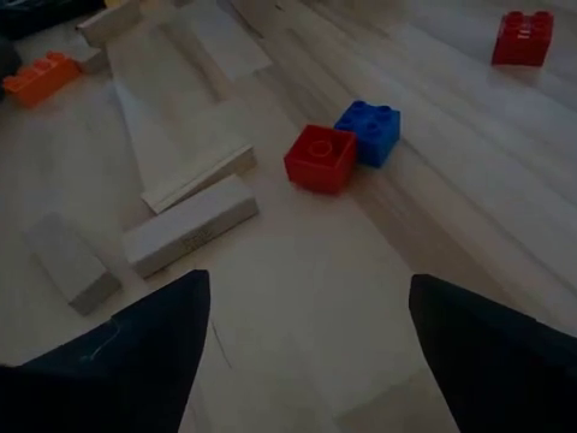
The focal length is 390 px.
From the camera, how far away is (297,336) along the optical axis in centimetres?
17.7

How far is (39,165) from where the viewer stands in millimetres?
304

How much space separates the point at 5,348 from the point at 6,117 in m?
0.266

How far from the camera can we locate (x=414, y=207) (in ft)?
0.699

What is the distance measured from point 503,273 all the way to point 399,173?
0.079m

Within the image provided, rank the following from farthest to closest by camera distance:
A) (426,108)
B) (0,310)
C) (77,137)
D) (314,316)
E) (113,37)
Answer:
(113,37) > (77,137) > (426,108) > (0,310) > (314,316)

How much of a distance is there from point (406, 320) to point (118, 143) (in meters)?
0.249

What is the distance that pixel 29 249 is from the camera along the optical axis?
24.4 centimetres

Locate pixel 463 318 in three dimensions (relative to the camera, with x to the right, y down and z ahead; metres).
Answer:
(0.036, 0.021, 0.082)

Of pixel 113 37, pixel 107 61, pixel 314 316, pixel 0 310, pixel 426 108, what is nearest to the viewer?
pixel 314 316

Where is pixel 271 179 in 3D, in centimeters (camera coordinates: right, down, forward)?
(-1.1, -2.3, 24.5)

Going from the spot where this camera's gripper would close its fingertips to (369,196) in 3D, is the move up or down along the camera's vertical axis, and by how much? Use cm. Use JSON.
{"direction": "up", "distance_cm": 3.0}

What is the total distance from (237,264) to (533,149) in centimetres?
17.8

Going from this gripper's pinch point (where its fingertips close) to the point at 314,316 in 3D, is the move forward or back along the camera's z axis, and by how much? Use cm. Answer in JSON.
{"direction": "forward", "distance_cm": 7.3}

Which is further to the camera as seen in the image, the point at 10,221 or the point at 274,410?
the point at 10,221

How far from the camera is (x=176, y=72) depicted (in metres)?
0.360

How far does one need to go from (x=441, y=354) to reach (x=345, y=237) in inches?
4.67

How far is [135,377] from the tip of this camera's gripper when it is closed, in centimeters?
5.8

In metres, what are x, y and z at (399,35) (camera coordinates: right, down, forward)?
(0.093, -0.152, 0.331)

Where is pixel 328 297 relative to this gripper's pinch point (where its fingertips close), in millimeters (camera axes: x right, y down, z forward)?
(12, 20, 78)

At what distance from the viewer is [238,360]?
175 millimetres

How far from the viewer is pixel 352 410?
154 mm

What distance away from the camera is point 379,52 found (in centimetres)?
32.0

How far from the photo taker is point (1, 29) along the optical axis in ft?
1.593

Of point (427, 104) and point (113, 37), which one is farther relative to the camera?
point (113, 37)

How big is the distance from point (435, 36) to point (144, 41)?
296mm

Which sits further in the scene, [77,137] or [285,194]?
[77,137]
